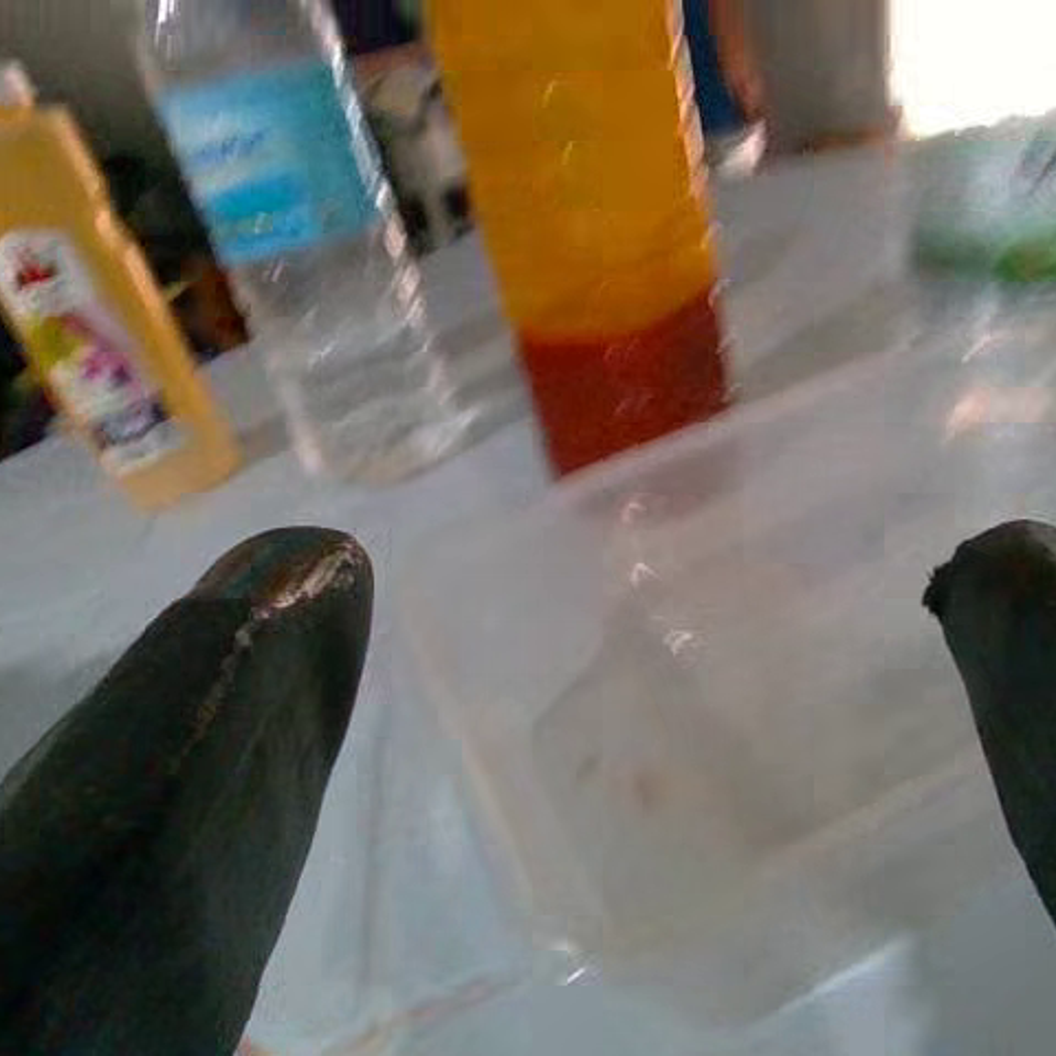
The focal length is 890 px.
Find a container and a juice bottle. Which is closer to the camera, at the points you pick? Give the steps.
Container: at (711, 724), depth: about 18.3 cm
Juice bottle: at (590, 218), depth: about 23.0 cm
Compare the depths: 18.3 < 23.0
Closer: container
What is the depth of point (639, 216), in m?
0.231
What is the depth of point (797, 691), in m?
0.185
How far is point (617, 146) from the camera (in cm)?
22.2
